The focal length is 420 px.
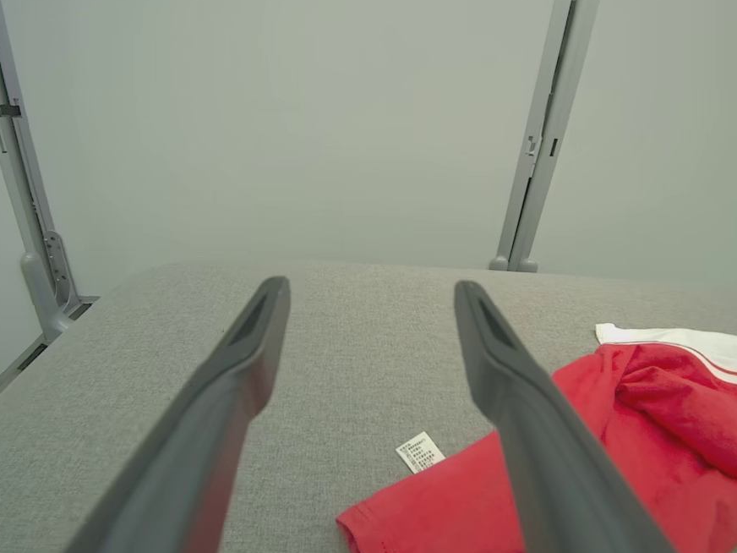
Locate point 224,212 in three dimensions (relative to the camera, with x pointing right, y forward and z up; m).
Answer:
(-0.300, 0.852, 0.133)

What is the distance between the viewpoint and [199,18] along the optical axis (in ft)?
2.261

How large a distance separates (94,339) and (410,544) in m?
0.331

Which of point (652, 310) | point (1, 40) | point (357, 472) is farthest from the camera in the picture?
point (1, 40)

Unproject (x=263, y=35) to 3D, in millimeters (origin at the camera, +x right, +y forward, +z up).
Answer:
(-184, 708, 422)

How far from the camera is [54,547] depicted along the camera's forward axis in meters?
0.213

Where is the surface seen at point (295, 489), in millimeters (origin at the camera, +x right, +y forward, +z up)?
(-45, 252, -130)

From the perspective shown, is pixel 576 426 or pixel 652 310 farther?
pixel 652 310

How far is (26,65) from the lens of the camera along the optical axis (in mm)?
701

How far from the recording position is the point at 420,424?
30.1 centimetres

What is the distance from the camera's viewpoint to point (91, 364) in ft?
1.124

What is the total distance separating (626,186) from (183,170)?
898 mm

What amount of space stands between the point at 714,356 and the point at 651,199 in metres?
0.623

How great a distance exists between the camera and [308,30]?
70.8 cm

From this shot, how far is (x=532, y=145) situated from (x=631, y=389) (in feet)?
2.038

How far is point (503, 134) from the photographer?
807 millimetres

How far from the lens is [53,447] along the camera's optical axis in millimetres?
267

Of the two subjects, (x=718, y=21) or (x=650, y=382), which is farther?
(x=718, y=21)

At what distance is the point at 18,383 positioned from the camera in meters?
0.331

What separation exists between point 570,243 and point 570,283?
1.378ft

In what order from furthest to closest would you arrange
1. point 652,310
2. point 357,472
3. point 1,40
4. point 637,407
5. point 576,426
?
point 1,40, point 652,310, point 637,407, point 357,472, point 576,426

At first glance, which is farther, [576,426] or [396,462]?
[396,462]

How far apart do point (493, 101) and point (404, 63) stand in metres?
0.182
